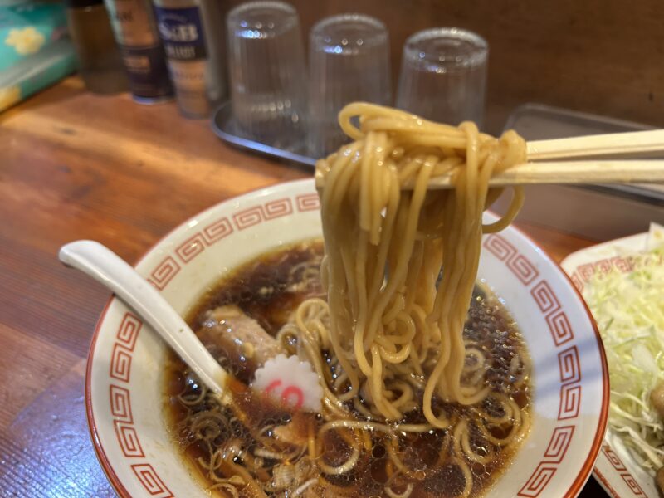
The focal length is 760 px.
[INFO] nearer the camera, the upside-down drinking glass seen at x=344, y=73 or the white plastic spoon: white plastic spoon
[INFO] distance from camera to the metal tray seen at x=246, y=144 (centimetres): 50.2
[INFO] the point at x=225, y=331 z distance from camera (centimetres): 38.1
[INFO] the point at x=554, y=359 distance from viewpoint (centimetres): 34.6
